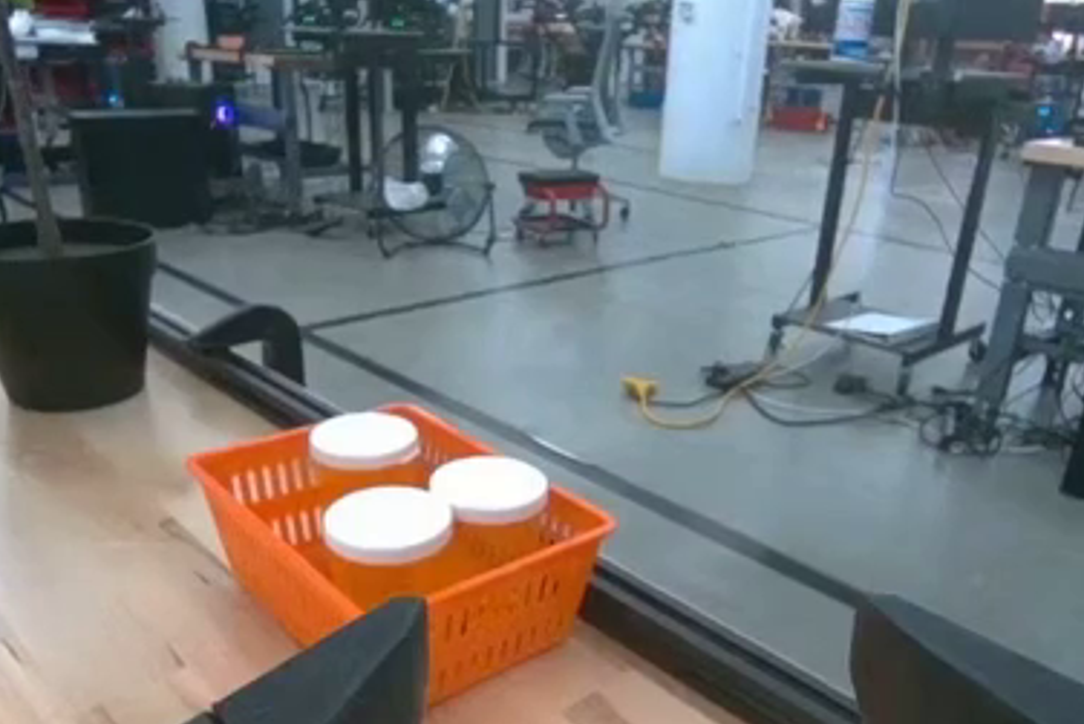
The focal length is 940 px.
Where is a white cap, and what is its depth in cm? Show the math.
Position in the image: (497, 491)
Opposite edges: (431, 490), (546, 490)
Apparent size = 546 - 431 = 115 px
Actual size ≈ 4.4 cm
Depth = focal length * actual size / apparent size = 940 * 4.4 / 115 = 36.0 cm
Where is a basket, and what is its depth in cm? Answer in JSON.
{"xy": [503, 618], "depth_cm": 34.2}
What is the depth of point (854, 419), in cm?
285.1
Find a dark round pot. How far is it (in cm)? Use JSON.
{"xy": [61, 307], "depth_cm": 54.2}
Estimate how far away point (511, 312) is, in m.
3.651
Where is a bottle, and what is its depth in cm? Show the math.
Position in the image: (387, 523)
Opposite edges: (330, 556), (452, 534)
Apparent size = sqrt((452 - 330)^2 + (556 - 534)^2) = 124 px
Actual size ≈ 4.2 cm
Depth = focal length * actual size / apparent size = 940 * 4.2 / 124 = 31.8 cm
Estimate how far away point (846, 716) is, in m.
0.331
